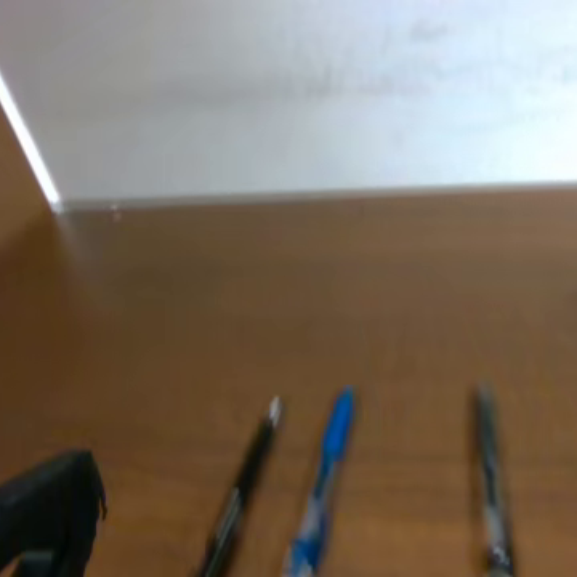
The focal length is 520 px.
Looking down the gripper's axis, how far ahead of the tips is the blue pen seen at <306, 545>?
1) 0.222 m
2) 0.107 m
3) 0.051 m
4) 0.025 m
2
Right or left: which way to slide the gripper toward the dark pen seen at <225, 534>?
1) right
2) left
2
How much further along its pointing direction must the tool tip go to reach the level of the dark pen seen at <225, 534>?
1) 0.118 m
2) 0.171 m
1
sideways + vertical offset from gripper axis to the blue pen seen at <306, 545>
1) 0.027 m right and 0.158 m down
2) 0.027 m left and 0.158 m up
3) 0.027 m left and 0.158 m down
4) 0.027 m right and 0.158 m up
3
